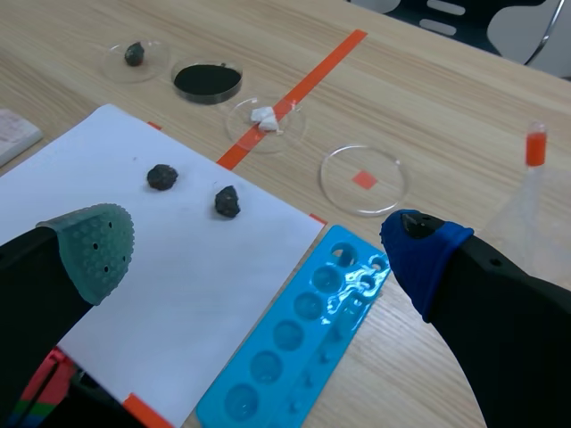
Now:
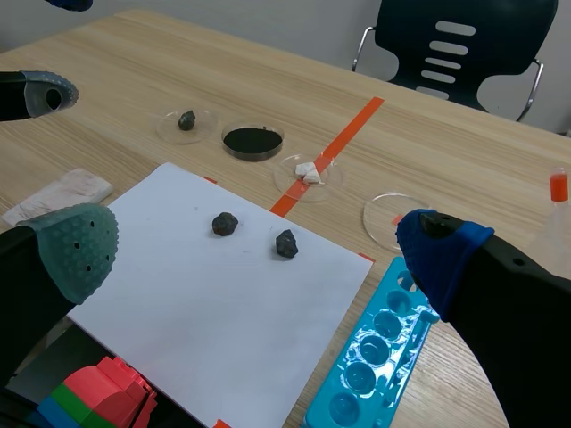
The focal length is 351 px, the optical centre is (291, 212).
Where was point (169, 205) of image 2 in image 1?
[104, 154]
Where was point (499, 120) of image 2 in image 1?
[496, 61]
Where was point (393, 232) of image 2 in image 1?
[351, 190]
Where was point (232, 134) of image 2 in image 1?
[185, 71]
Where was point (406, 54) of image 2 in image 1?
out of view
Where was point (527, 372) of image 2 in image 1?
on the gripper
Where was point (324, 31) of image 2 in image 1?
out of view
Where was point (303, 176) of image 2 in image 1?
[259, 124]
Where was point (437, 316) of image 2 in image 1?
[368, 298]
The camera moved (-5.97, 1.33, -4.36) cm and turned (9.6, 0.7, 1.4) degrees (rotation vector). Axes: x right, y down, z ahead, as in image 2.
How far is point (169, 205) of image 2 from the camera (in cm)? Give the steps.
Match in image 1: (104, 154)
Lens distortion: small
Without the rotation = (104, 154) rotated by (-9.6, -0.7, -1.4) degrees = (100, 218)
Shift in x = 100 - 169 = -69 px
Pixels from centre = 100 - 291 = -191 px
Depth = (focal length * move right - pixels from centre * move ahead) / shift = (351 * (-5.97) - (-191) * (-4.36)) / (-69) = (-2095.47 - 832.76) / (-69) = -2928.23 / (-69) = 42.4 cm
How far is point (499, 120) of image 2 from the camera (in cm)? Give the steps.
Match in image 1: (496, 61)
Lens distortion: small
Without the rotation = (496, 61) rotated by (-9.6, -0.7, -1.4) degrees = (476, 123)
Shift in x = 476 - 499 = -23 px
Pixels from centre = 476 - 291 = 185 px
Depth = (focal length * move right - pixels from centre * move ahead) / shift = (351 * (-5.97) - 185 * (-4.36)) / (-23) = (-2095.47 - (-806.6)) / (-23) = -1288.87 / (-23) = 56.0 cm
